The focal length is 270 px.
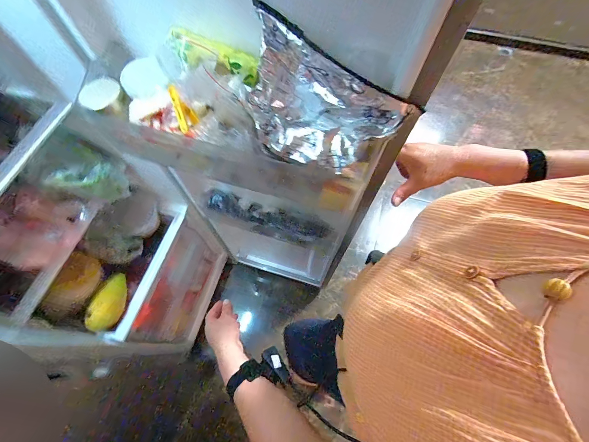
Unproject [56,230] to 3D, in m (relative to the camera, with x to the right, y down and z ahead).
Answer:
(-0.539, 0.021, 0.620)

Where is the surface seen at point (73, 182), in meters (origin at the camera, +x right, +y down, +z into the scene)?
(-0.466, -0.082, 0.577)

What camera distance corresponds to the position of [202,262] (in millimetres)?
1246

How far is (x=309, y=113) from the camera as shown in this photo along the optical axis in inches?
13.28

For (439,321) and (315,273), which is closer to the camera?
(439,321)

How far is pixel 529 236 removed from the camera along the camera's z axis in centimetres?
20.7

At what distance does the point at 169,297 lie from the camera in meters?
1.152

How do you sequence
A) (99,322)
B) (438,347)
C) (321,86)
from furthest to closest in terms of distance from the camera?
1. (99,322)
2. (321,86)
3. (438,347)

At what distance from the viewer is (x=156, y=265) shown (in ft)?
2.944

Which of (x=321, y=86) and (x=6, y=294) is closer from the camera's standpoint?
(x=321, y=86)

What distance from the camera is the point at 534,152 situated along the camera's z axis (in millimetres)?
394

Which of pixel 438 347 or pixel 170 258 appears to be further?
pixel 170 258

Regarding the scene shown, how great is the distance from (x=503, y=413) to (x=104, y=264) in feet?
2.939

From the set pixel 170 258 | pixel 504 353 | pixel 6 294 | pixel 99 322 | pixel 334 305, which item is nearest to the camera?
pixel 504 353

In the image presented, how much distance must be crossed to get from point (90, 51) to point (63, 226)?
43.1cm

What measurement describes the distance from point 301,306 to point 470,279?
125.6 centimetres

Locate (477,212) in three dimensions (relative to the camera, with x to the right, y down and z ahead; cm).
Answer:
(17.9, -0.9, 26.8)

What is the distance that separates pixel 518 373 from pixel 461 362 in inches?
1.31

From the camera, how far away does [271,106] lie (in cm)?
33.6

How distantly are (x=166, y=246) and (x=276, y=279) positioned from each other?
636 millimetres

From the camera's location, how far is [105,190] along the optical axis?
2.103ft

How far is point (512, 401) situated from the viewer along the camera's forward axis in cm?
15.4

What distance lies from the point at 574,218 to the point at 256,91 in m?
0.318
